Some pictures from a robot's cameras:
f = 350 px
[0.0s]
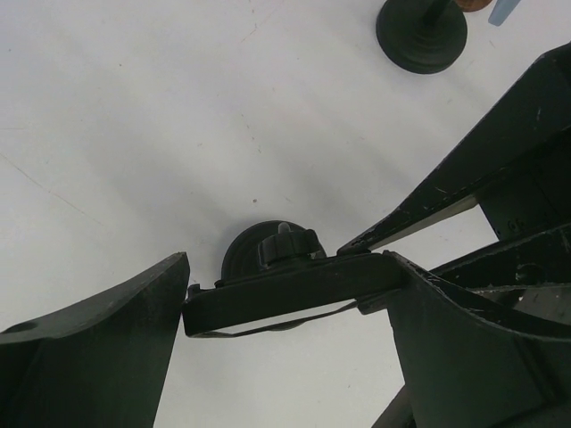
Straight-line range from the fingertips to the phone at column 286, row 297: 3 cm.
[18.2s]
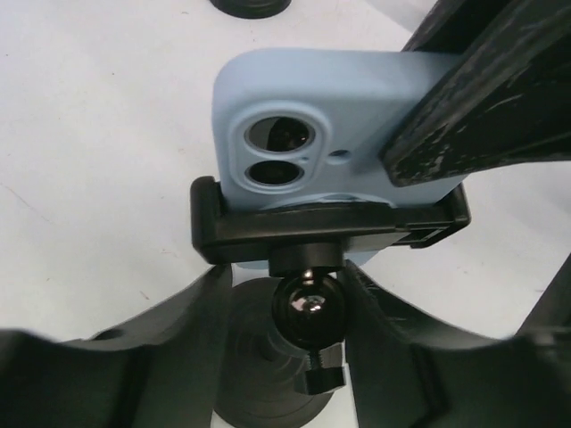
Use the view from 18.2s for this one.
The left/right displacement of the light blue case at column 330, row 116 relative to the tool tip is 1 cm right.
